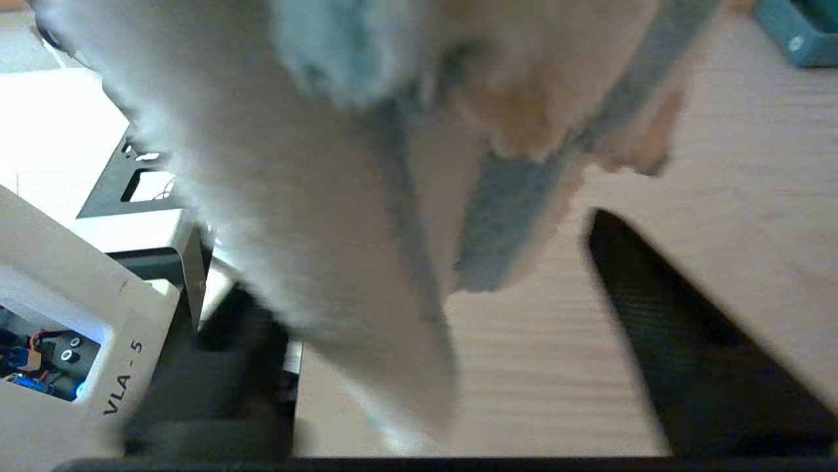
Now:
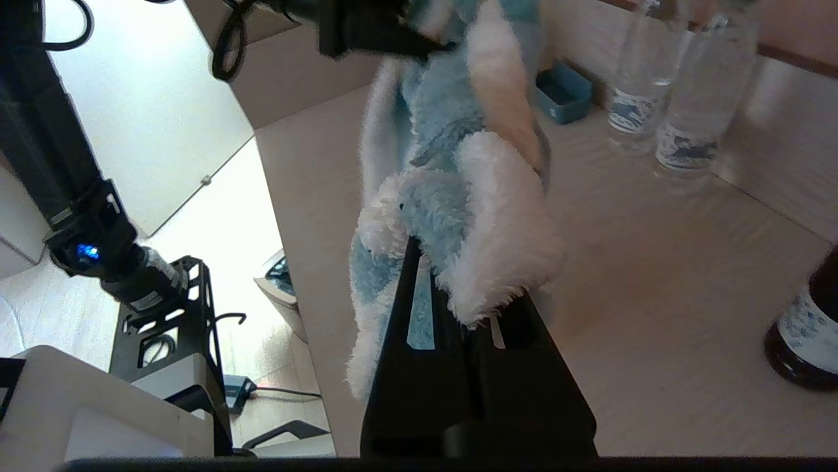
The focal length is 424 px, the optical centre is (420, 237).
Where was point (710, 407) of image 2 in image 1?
out of view
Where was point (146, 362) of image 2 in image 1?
[134, 198]
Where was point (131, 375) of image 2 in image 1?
[110, 207]
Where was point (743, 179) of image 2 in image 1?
out of view
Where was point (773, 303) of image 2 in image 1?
out of view
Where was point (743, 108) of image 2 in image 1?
out of view
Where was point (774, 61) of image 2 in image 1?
out of view
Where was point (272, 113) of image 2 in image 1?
out of view
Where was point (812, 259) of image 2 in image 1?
out of view
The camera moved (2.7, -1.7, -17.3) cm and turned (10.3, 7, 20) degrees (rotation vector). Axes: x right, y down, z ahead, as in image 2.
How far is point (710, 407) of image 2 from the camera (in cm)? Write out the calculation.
In image 1: out of view, so can't triangulate
Depth by eye ≈ 33.2 cm
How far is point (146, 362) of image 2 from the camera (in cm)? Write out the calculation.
In image 1: (134, 198)
Lens distortion: small
Corrected for the turn = (134, 198) rotated by (-10.3, -7, -20) degrees = (63, 395)
Shift in x = 63 - 146 = -83 px
Pixels from centre = 63 - 420 = -357 px
Depth = (focal length × move right - pixels from centre × move ahead) / shift = (424 × 2.7 - (-357) × (-17.3)) / (-83) = (1144.8 - 6176.1) / (-83) = -5031.3 / (-83) = 60.6 cm
